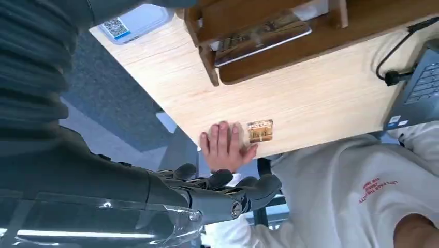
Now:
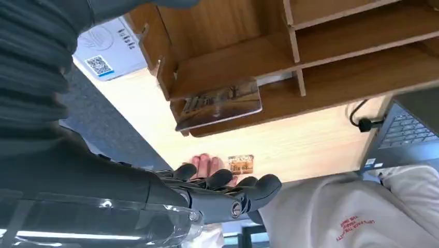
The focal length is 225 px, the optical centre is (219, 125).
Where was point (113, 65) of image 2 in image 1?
[129, 25]
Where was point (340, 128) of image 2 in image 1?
[365, 84]
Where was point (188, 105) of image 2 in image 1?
[222, 45]
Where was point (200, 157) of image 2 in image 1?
[219, 125]
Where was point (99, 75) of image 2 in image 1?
[115, 37]
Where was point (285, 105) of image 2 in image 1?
[324, 39]
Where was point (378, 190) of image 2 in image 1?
[400, 152]
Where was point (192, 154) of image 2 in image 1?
[211, 123]
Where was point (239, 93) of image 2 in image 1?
[277, 25]
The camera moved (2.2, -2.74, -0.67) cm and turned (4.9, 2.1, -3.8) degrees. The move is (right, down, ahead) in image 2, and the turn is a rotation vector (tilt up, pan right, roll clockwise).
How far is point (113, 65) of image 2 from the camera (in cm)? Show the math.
Match in image 1: (129, 25)
Lens distortion: small
With the camera's turn undone = (129, 25) rotated by (-4.9, -2.1, 3.8) degrees = (129, 40)
Parallax in y = 40 - 65 = -25 px
Pixels from centre = 40 - 125 = -85 px
Depth = (focal length × move down - pixels from centre × move ahead) / parallax = (225 × (-2.74) - (-85) × (-0.67)) / (-25) = (-616.5 - 56.95) / (-25) = -673.45 / (-25) = 26.9 cm
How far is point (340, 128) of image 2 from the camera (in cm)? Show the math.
Match in image 1: (365, 84)
Lens distortion: small
With the camera's turn undone = (365, 84) rotated by (-4.9, -2.1, 3.8) degrees = (354, 113)
Parallax in y = 113 - 128 = -15 px
Pixels from centre = 113 - 125 = -12 px
Depth = (focal length × move down - pixels from centre × move ahead) / parallax = (225 × (-2.74) - (-12) × (-0.67)) / (-15) = (-616.5 - 8.04) / (-15) = -624.54 / (-15) = 41.6 cm
